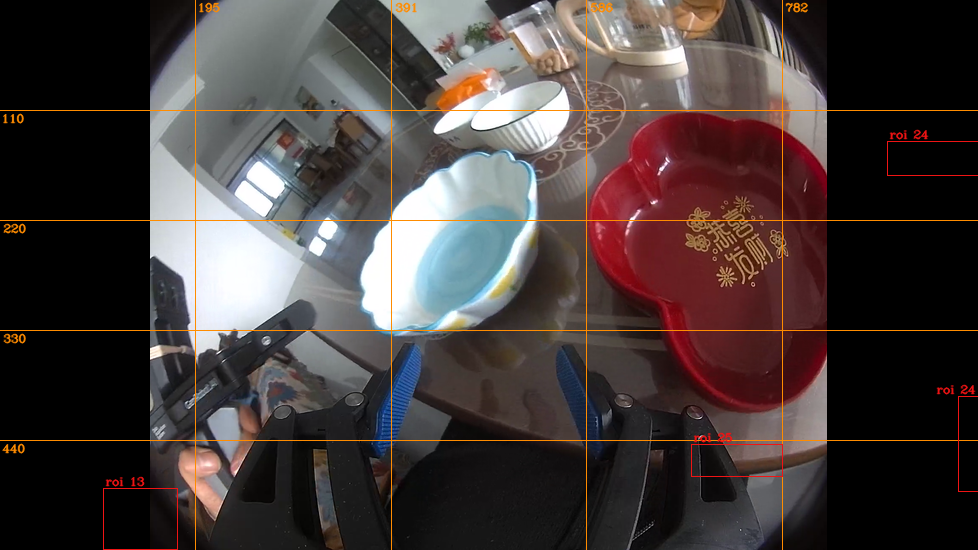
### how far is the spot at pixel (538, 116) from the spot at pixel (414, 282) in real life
7.8 inches

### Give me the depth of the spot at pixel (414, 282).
9.8 inches

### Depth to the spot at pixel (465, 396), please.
6.8 inches

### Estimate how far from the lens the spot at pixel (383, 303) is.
8.4 inches

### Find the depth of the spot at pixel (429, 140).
20.1 inches

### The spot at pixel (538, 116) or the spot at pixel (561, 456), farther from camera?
The spot at pixel (538, 116)

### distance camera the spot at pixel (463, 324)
5.9 inches

